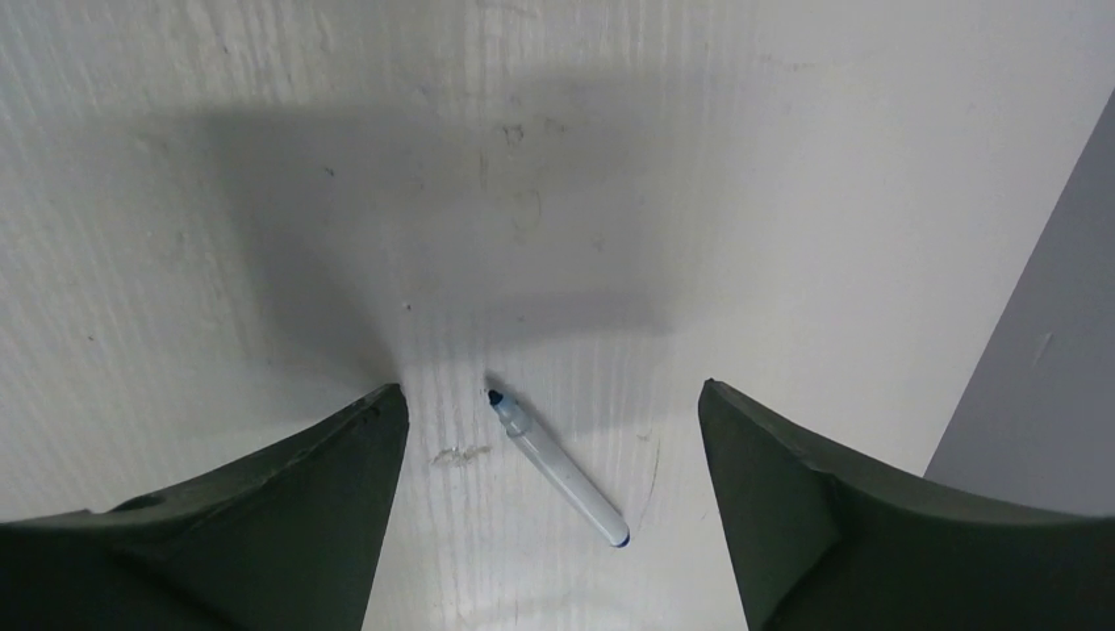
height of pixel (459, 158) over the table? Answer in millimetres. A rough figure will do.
Roughly 0 mm.
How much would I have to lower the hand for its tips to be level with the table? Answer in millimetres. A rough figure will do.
Roughly 15 mm.
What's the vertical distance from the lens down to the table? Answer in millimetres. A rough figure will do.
Roughly 131 mm.
